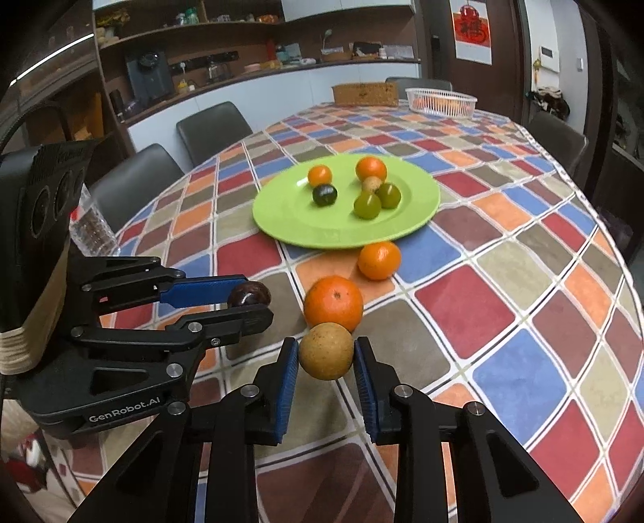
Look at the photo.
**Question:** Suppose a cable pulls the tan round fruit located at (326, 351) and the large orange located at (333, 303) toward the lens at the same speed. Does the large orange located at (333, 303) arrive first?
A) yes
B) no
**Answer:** B

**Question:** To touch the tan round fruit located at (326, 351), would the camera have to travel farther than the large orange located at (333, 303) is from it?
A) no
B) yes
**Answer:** A

